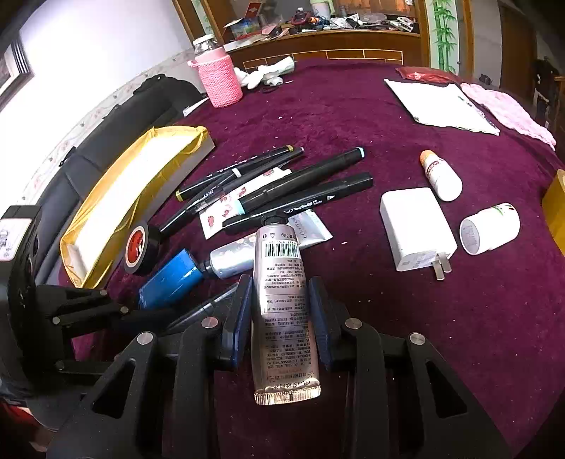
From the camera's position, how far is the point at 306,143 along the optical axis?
25.9 cm

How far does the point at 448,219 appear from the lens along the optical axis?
0.149 metres

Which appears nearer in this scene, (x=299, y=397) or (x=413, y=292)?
(x=299, y=397)

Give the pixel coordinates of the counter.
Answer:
(477,318)

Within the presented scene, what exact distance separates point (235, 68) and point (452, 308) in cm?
67.1

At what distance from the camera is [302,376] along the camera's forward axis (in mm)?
90

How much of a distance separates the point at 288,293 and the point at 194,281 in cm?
9.8

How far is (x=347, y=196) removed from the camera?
0.193 m

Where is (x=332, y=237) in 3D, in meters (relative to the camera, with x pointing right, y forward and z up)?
(0.042, 0.171, -0.006)

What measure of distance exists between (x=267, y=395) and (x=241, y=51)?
61.75 inches

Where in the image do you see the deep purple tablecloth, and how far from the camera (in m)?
[353, 117], 0.276 m

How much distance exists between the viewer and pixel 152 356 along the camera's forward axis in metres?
0.055

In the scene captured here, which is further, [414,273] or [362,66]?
[362,66]

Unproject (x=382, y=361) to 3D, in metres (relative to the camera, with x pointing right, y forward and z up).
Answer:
(0.033, 0.055, -0.043)

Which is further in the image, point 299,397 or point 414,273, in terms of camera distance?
point 414,273

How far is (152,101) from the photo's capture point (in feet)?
3.375

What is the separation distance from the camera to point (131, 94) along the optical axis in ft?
3.375

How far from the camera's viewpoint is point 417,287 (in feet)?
0.423

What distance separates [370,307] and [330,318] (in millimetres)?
68
